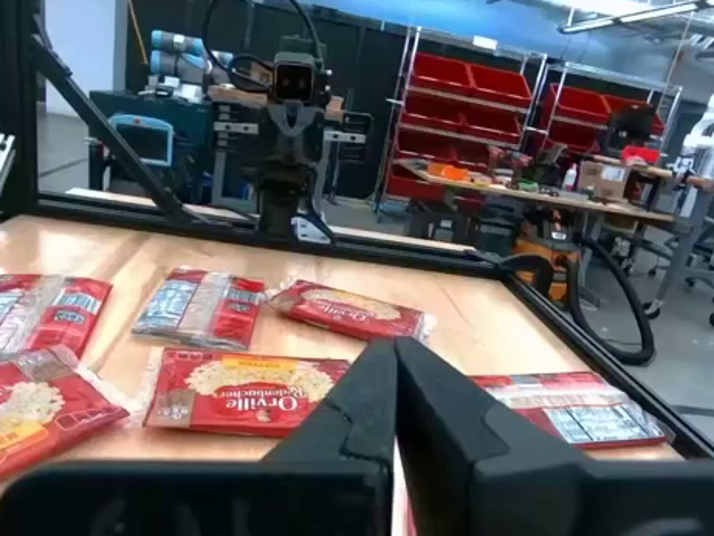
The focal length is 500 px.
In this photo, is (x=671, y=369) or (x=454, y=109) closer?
(x=671, y=369)

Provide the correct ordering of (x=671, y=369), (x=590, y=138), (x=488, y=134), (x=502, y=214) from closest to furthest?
(x=671, y=369), (x=502, y=214), (x=488, y=134), (x=590, y=138)

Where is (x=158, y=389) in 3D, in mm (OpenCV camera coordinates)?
(-146, 90, 365)

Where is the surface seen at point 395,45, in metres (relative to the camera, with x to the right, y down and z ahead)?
(0.305, -1.774, 4.035)

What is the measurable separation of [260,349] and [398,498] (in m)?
0.202

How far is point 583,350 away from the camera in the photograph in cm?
59.0

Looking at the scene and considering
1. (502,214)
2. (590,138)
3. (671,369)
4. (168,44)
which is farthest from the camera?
(590,138)

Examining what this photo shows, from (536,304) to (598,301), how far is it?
9.720 feet

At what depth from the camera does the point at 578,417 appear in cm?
43.4

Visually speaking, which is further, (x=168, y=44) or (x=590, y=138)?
(x=590, y=138)

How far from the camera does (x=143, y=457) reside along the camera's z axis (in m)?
0.311

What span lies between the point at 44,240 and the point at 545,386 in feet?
1.957

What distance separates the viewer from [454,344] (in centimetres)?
55.3

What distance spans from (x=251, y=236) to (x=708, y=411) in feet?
8.059

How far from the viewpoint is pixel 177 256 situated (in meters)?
0.648

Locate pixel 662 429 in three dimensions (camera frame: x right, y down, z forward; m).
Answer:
(0.267, 0.142, 0.447)

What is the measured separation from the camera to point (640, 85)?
484.1 centimetres

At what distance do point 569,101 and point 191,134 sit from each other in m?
3.186

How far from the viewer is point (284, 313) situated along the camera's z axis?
0.536m

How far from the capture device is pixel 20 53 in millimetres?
619

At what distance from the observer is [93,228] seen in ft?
2.242

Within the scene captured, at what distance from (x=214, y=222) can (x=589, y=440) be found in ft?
1.818
